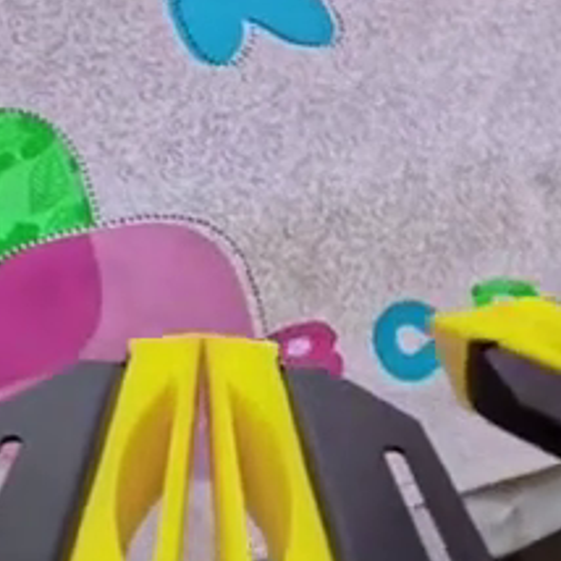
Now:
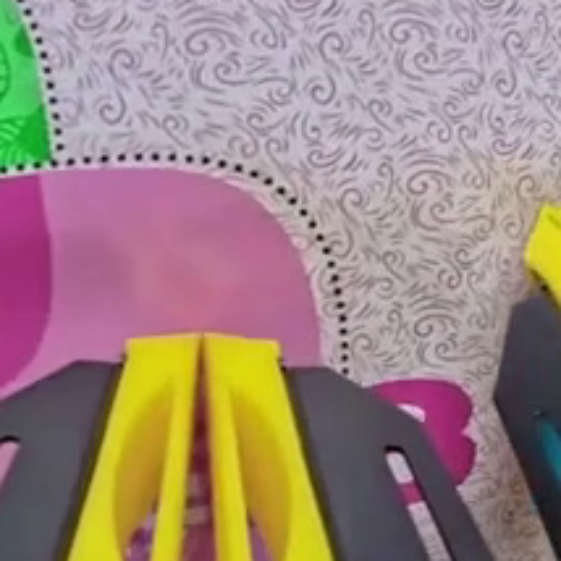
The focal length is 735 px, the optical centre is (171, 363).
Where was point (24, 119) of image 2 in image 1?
[78, 204]
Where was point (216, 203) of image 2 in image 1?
[183, 240]
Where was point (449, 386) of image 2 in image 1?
[320, 324]
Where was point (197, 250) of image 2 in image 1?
[174, 264]
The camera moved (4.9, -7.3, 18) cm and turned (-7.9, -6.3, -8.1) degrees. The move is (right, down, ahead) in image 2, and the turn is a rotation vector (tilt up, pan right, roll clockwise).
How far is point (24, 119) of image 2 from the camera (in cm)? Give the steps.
Same point in image 1: (78, 204)
Lens distortion: too large to triangulate
Depth by eye ≈ 19.6 cm
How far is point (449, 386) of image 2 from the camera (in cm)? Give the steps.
Same point in image 1: (320, 324)
Lens distortion: too large to triangulate
Depth by eye ≈ 22.9 cm
